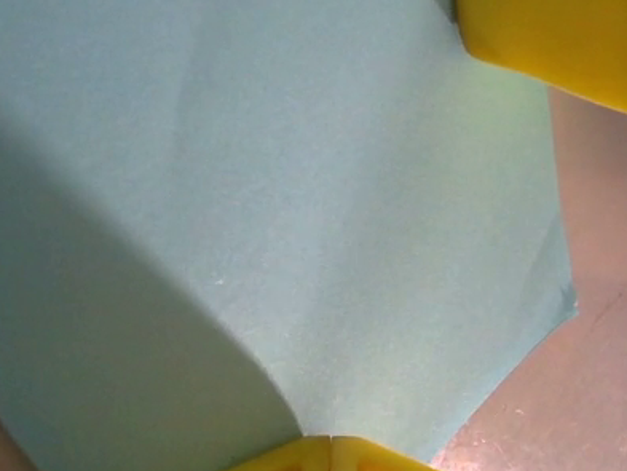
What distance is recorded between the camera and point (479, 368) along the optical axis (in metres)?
0.118

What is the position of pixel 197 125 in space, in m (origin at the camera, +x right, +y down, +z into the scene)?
(-0.012, -0.012, 0.067)

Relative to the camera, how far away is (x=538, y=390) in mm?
136

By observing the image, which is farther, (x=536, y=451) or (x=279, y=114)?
(x=536, y=451)

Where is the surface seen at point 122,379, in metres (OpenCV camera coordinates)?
(-0.021, 0.016, 0.068)

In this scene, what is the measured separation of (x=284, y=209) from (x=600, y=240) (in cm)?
9.2

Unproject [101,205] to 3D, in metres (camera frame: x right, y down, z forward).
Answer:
(-0.021, -0.003, 0.062)

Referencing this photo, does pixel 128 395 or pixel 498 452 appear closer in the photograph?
pixel 128 395

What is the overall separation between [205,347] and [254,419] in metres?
0.015

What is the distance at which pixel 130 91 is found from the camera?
6.1cm

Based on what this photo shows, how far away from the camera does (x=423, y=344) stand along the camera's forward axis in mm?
104

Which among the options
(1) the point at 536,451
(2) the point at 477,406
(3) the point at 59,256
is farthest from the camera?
(1) the point at 536,451

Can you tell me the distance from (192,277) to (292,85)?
0.082 ft

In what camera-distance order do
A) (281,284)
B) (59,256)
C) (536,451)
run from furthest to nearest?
1. (536,451)
2. (281,284)
3. (59,256)

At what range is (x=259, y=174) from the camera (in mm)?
74

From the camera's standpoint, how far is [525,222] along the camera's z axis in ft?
0.382

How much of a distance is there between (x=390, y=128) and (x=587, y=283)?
0.260 feet

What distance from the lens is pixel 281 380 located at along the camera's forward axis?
84 mm

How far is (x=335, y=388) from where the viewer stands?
92 mm

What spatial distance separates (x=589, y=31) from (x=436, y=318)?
0.051 meters

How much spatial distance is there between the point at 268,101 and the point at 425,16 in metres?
0.029

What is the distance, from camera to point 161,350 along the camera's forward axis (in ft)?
0.232

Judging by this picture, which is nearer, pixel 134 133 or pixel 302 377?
pixel 134 133
